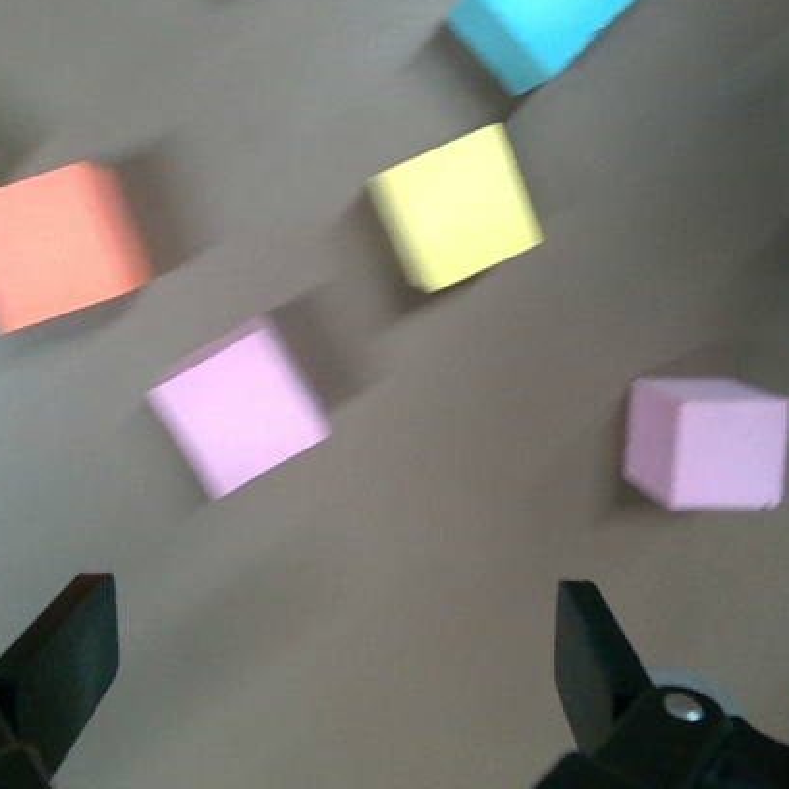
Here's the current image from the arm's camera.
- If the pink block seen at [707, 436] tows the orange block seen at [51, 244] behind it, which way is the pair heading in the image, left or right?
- right
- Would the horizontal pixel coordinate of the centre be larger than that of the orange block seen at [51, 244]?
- yes
